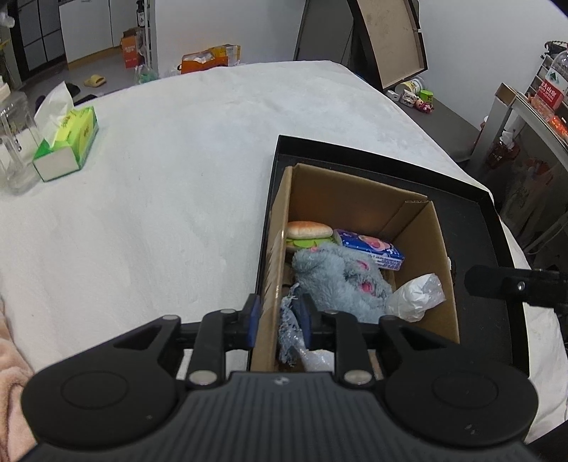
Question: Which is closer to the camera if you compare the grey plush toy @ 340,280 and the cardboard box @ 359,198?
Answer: The grey plush toy

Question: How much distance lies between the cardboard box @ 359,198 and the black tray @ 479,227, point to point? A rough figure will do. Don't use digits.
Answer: Three hundred eleven millimetres

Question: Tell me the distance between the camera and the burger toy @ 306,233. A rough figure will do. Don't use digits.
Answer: Two hundred forty-eight millimetres

